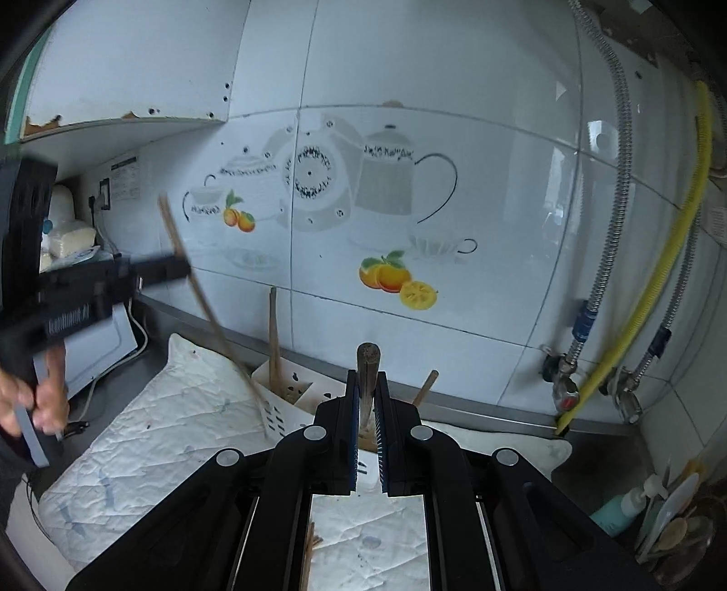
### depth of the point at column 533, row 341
Depth: 12.2 inches.

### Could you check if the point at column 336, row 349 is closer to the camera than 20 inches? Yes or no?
Yes.

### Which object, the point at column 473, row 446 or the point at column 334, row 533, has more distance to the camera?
The point at column 473, row 446.

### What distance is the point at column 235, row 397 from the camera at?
Maybe 18.4 inches.

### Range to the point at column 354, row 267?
Its depth is about 13.6 inches.

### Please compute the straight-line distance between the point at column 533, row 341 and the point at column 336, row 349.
The distance is about 10.9 inches.

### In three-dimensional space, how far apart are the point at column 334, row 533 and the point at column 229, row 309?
15.5 inches or so.

